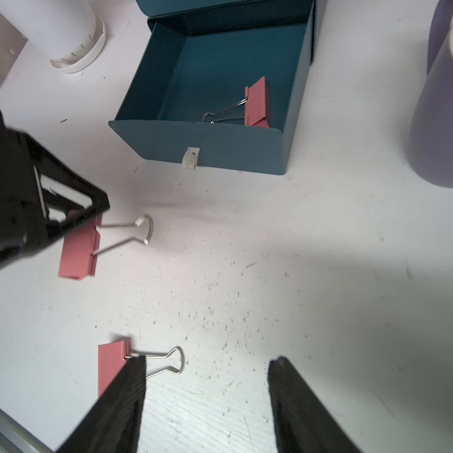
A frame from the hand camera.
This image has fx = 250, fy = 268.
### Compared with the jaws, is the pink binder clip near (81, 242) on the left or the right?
left

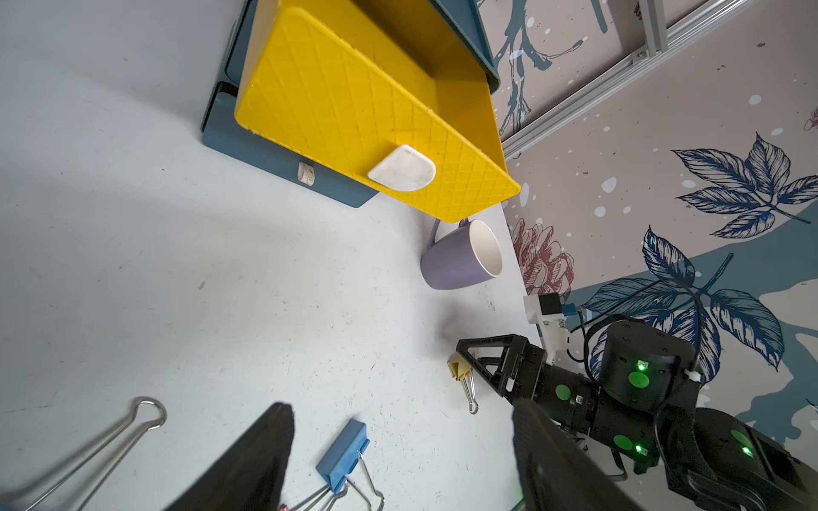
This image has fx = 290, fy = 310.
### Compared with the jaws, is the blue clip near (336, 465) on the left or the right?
left

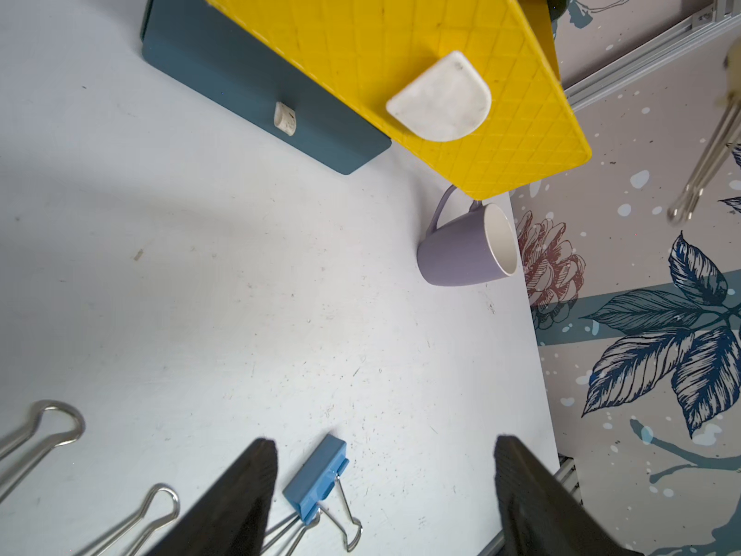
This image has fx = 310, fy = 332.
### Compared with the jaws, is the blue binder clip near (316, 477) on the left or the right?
left

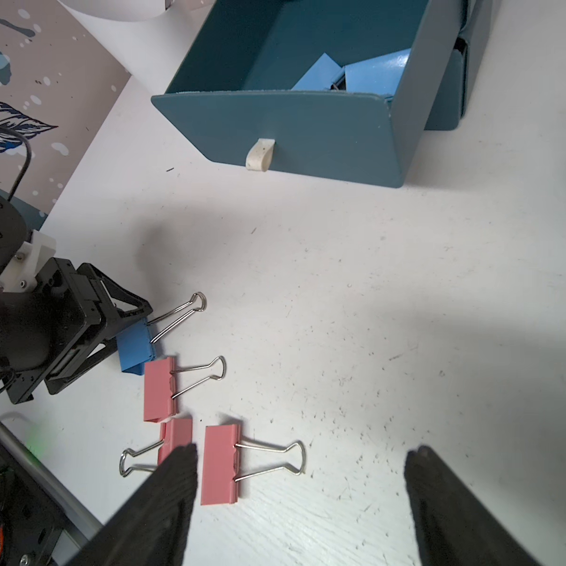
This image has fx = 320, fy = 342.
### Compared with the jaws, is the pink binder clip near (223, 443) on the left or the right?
left

